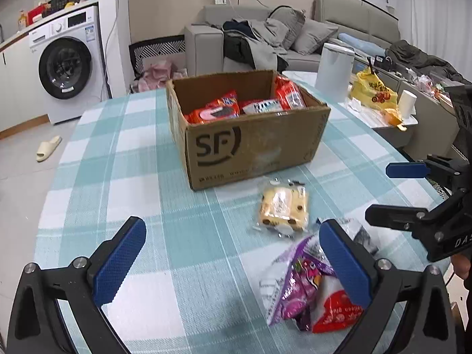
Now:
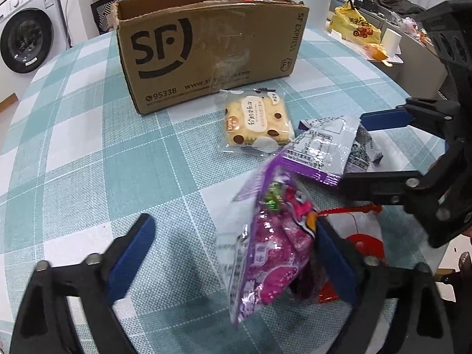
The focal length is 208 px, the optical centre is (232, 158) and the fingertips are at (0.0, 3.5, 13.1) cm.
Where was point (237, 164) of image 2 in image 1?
[264, 238]
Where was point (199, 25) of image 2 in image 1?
[247, 131]
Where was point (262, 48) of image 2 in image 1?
[291, 144]
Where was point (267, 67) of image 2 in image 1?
[293, 158]
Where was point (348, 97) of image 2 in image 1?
[357, 181]
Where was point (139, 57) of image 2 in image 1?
[199, 152]
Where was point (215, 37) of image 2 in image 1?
[257, 139]
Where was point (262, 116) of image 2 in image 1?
[288, 206]
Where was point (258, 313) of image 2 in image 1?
[272, 335]
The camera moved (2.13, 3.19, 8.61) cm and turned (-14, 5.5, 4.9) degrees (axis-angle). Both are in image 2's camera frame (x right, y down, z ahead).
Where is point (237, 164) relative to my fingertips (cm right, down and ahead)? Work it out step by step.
Same point in image 1: (264, 238)
Lens distortion: too large to triangulate
Depth by eye ≈ 20.6 cm
Right of the camera = (x − centre x) × depth ÷ focal length = (237 − 232) × 20.6 ÷ 208 = 0.5 cm
Down from the camera = (y − centre y) × depth ÷ focal length = (164 − 158) × 20.6 ÷ 208 = 0.6 cm
From the fingertips = (right, down, depth) − fingertips = (0.5, 0.6, 20.6) − (0.0, 3.5, 13.1) = (0.5, -2.9, 7.5) cm
Between the fingers? no
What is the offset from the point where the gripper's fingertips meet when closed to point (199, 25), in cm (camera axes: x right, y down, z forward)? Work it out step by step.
Same point in image 1: (247, 131)
Lens distortion: too large to triangulate
Depth by eye ≈ 18.3 cm
Right of the camera ≈ -3.4 cm
Down from the camera ≈ -13.8 cm
From the fingertips = (right, down, depth) − fingertips = (-3.4, -13.8, 18.3) − (0.0, 3.5, 13.1) = (-3.4, -17.3, 5.2) cm
Between the fingers? no
